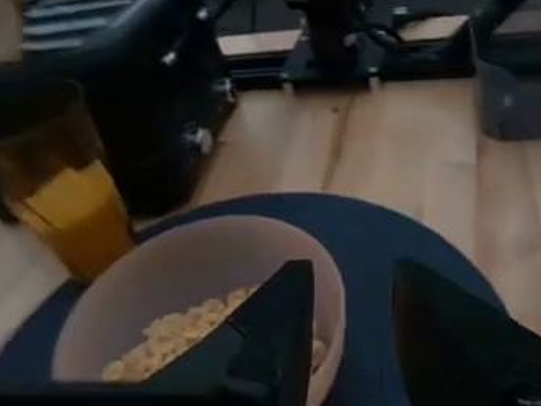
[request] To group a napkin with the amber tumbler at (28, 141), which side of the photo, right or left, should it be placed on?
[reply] left
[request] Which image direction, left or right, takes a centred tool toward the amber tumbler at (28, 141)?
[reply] left
